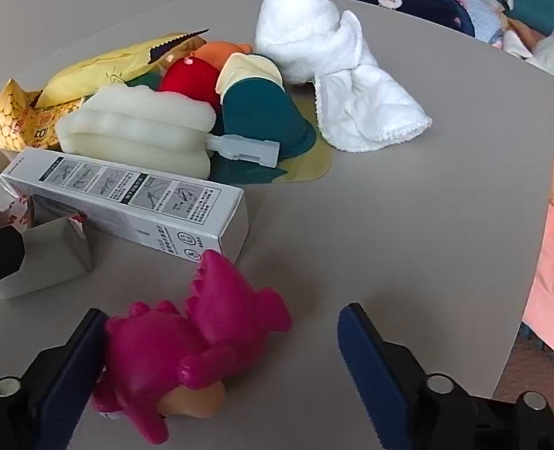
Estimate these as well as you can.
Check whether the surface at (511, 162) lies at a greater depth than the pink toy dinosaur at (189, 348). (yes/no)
Yes
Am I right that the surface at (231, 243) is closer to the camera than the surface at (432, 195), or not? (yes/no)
Yes
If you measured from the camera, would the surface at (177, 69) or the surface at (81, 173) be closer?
The surface at (81, 173)
